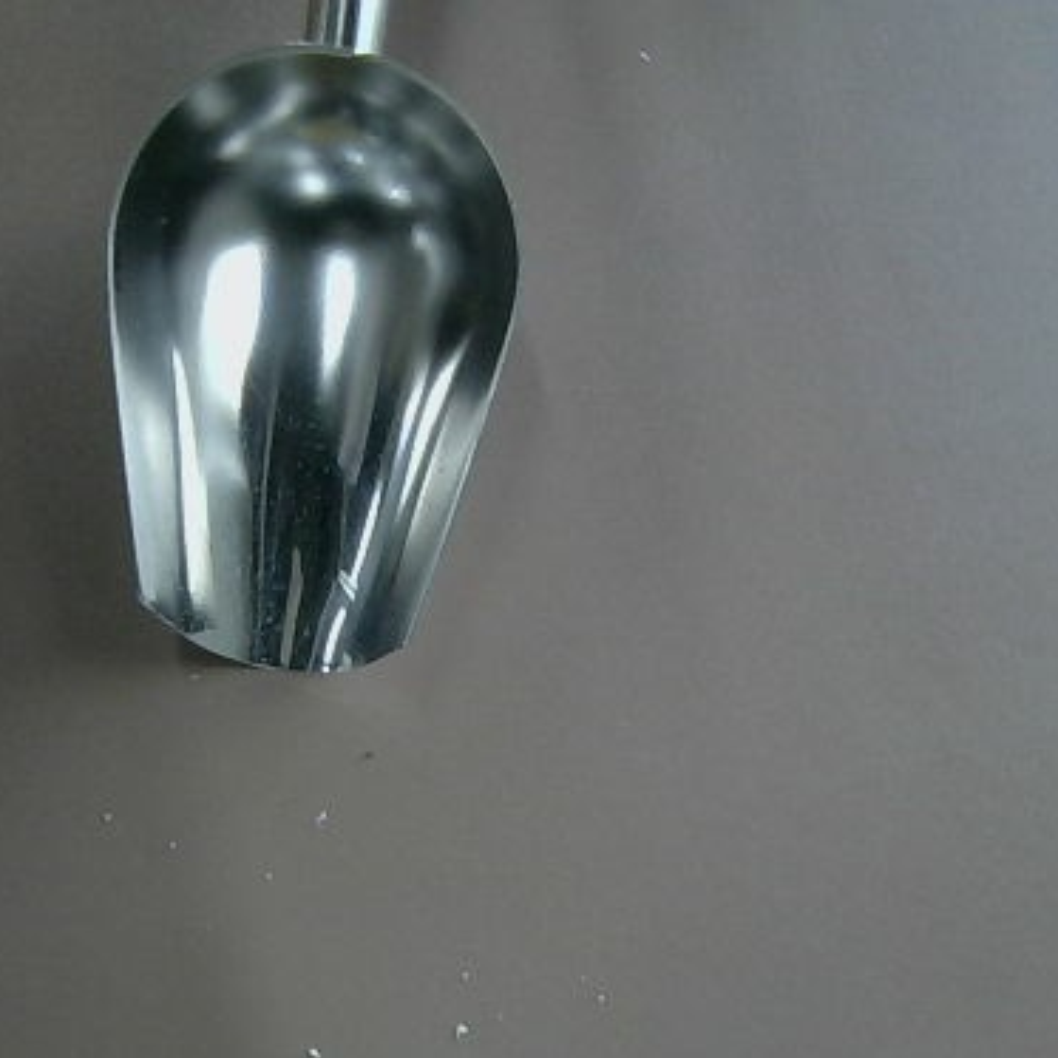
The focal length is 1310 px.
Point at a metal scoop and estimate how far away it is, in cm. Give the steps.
Position in the image: (307, 370)
Edges: (112, 336), (509, 336)
Span in the image = 509 - 112 = 397 px
True span ≈ 9.4 cm
Depth = focal length * true span / span in the image = 1310 * 9.4 / 397 = 31.0 cm
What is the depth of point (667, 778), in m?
0.350
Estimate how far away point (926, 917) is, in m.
0.353
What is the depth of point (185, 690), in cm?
34.6
